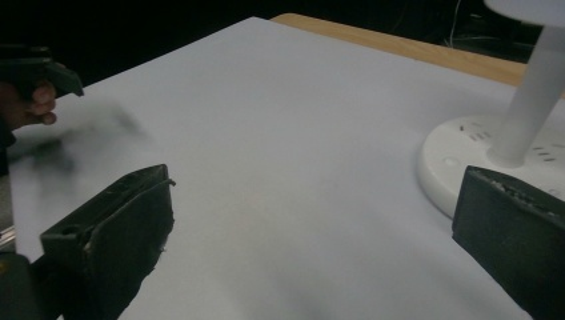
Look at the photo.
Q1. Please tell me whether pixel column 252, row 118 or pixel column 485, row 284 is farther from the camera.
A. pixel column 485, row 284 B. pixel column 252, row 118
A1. B

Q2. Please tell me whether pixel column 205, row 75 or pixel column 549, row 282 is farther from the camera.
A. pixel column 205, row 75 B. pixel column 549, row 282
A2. A

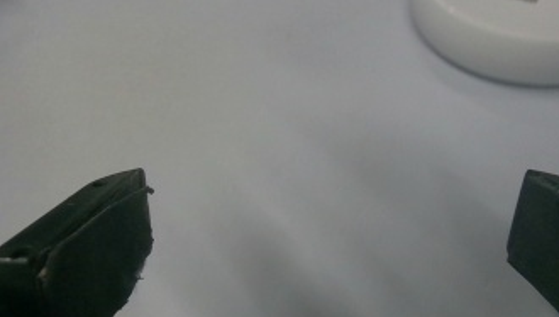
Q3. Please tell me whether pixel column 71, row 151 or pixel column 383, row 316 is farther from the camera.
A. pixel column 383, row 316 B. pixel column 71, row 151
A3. B

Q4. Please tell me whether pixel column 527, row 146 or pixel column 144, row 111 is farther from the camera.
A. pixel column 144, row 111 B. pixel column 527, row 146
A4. A

